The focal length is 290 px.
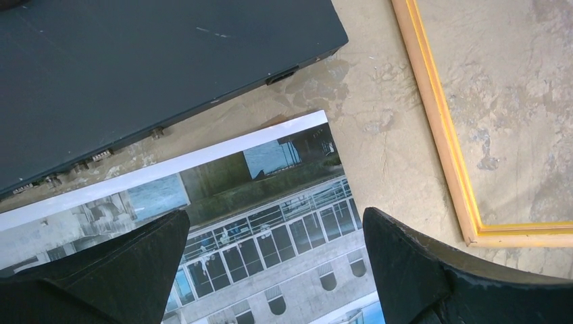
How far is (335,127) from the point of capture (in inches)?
12.82

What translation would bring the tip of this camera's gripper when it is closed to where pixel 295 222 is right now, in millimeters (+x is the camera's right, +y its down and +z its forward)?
(13, 36, 160)

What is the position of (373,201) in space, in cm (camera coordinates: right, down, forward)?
(9.6, 4.2, 33.7)

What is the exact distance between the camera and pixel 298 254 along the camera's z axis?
309 millimetres

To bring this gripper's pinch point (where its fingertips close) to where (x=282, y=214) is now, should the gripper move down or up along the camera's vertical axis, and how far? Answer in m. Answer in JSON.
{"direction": "down", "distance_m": 0.027}

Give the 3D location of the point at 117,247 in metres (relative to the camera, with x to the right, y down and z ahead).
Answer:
(-0.055, 0.026, 0.091)

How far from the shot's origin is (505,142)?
0.387 meters

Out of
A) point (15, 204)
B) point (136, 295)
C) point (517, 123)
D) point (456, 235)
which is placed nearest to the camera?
point (136, 295)

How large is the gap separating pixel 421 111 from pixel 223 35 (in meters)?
0.246

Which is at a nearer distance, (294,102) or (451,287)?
(451,287)

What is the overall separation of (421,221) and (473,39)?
247 millimetres

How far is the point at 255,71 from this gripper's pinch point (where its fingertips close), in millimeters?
158

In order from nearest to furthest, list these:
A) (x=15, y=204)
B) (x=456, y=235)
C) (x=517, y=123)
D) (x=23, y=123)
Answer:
(x=23, y=123), (x=15, y=204), (x=456, y=235), (x=517, y=123)

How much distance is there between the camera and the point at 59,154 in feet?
0.726

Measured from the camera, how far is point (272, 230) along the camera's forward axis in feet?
0.990

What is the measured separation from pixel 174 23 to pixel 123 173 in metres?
0.143

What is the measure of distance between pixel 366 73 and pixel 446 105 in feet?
0.355

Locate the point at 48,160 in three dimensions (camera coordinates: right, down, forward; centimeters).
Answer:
(-18.5, -0.3, 21.9)

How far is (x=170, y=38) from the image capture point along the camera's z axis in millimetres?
243

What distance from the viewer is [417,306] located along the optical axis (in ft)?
0.288

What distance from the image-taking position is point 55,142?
0.221m

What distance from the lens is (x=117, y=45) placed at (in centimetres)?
23.3

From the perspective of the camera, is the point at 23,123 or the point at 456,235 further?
the point at 456,235

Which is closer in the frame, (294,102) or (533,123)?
(294,102)

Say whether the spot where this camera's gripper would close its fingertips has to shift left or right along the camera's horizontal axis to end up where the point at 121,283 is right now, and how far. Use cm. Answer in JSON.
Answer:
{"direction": "left", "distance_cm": 4.4}

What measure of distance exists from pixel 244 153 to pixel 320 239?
0.403ft

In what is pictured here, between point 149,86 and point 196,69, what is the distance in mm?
40
